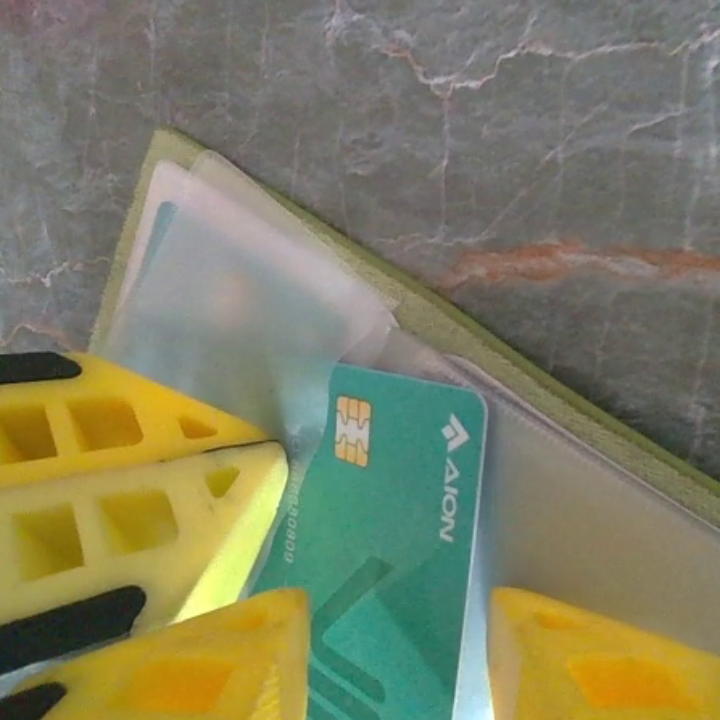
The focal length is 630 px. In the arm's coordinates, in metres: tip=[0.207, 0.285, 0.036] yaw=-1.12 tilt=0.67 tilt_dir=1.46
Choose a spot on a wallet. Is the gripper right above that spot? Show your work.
Wallet: pixel (617, 533)
Spot straight below the gripper: (432, 595)
Offset right in the picture: about 0.026 m
Offset up in the picture: about 0.013 m
Picture right, in the arm's axes = (cos(yaw), sin(yaw)) = (cos(-1.12), sin(-1.12)) = (0.436, -0.900)
Picture up, in the arm's axes = (-sin(yaw), cos(yaw)) = (0.900, 0.436)
Move = offset right * picture right + offset up * picture up = 0.026 * (0.436, -0.900) + 0.013 * (0.900, 0.436) = (0.023, -0.018) m
Target = tip + move = (0.207, 0.285) + (0.023, -0.018) = (0.230, 0.267) m
Length of the move = sqrt(0.023^2 + (-0.018)^2) = 0.029 m
Lined up (within 0.02 m)? 0.029 >= 0.02, so no
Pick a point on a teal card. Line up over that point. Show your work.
Teal card: pixel (392, 467)
Spot straight below the gripper: (432, 595)
Offset right in the picture: about -0.009 m
Offset up in the picture: about 0.019 m
Picture right, in the arm's axes = (cos(yaw), sin(yaw)) = (cos(-1.12), sin(-1.12)) = (0.436, -0.900)
Picture up, in the arm's axes = (-sin(yaw), cos(yaw)) = (0.900, 0.436)
Move = offset right * picture right + offset up * picture up = -0.009 * (0.436, -0.900) + 0.019 * (0.900, 0.436) = (0.013, 0.016) m
Target = tip + move = (0.207, 0.285) + (0.013, 0.016) = (0.220, 0.301) m
Length of the move = sqrt(0.013^2 + 0.016^2) = 0.021 m
Lined up before the move (within 0.02 m)? 0.021 >= 0.02, so no
